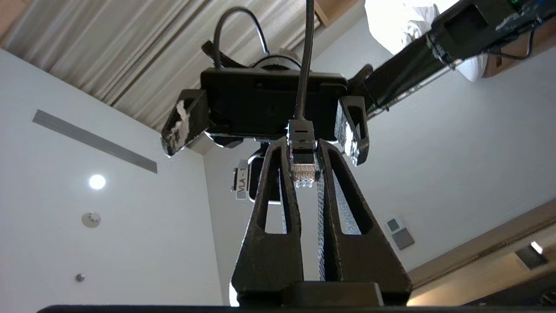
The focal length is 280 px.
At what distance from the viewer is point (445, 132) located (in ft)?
5.02

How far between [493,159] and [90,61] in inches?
97.81

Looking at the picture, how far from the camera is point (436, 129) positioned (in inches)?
61.49

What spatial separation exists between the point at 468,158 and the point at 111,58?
228.2 centimetres

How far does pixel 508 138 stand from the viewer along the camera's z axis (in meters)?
1.36

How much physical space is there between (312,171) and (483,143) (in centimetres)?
164.8

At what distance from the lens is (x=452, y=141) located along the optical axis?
4.903ft

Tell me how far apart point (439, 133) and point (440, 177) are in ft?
0.82

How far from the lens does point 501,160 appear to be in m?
1.34

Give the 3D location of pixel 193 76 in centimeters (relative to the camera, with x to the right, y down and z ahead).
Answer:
(-65.4, -64.2, 217.0)

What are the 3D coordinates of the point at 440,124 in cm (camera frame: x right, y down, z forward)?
(89.6, -19.9, 156.0)

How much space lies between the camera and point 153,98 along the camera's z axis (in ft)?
7.23

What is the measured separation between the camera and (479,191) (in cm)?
135.2

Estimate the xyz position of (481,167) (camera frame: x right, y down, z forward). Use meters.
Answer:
(0.995, 0.034, 1.383)

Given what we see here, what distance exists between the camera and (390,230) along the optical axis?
1.51 meters

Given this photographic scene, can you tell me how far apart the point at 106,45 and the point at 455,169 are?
225.5cm

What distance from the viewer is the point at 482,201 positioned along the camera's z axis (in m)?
1.33
